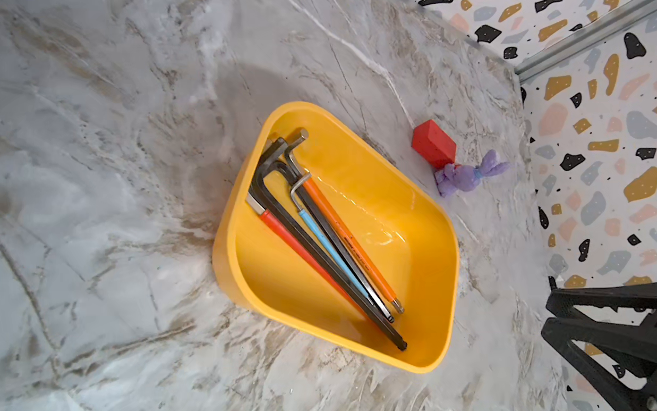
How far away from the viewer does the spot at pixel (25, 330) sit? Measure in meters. 0.213 m
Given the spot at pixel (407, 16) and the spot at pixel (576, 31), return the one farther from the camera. the spot at pixel (576, 31)
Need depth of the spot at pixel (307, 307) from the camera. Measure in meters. 0.320 m
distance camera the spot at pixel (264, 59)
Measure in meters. 0.361 m
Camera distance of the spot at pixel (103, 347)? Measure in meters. 0.231 m
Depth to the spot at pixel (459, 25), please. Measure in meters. 0.638 m
